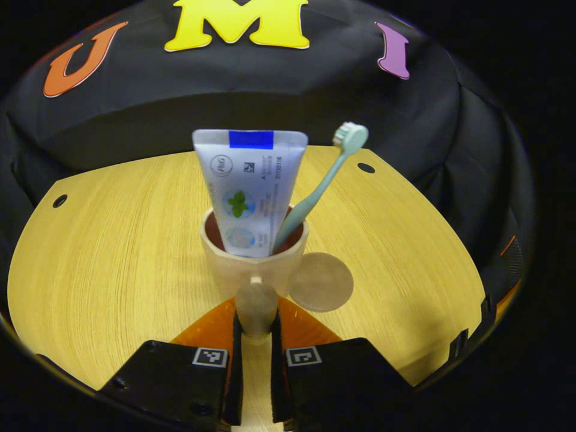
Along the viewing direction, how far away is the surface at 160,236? 0.260 metres
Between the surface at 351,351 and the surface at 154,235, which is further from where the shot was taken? The surface at 154,235
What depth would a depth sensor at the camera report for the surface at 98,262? 0.192 metres
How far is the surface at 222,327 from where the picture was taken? 0.085 metres
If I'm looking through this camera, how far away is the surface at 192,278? 0.227 metres
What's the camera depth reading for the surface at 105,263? 0.196 metres
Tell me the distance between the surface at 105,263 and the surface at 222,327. 0.282 metres
